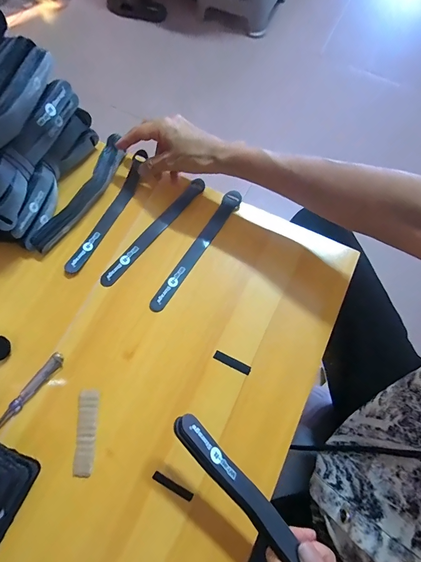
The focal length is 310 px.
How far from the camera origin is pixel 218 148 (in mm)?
353

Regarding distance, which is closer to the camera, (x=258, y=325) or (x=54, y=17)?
(x=258, y=325)

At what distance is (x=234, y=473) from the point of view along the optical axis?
27.1cm

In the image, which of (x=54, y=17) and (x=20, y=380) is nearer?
(x=20, y=380)

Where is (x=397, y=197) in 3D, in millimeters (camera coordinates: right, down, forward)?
(175, -78, 289)

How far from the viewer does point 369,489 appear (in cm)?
29.2

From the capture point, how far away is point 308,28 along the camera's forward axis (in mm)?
1399

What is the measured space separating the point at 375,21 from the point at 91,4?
124.0 cm

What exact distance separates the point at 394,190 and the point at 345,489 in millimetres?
301

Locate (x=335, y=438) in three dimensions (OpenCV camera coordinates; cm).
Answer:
(14.4, 18.1, 35.7)

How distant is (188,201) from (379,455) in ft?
1.232

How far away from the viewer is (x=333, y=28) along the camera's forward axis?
1.386 m

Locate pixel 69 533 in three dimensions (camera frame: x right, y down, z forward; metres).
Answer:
(-0.145, 0.259, 0.320)

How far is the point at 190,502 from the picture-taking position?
0.333 m

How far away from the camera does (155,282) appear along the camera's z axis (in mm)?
405

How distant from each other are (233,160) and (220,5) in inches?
53.66

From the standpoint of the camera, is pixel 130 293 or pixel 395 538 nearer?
pixel 395 538

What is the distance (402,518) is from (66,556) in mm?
321

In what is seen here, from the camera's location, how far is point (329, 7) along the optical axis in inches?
53.76

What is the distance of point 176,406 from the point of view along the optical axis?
0.369 meters

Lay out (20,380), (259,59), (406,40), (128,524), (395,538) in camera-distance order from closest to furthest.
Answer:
1. (395,538)
2. (128,524)
3. (20,380)
4. (406,40)
5. (259,59)

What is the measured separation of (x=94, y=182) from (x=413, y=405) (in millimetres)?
457

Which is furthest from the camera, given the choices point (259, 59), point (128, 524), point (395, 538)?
point (259, 59)
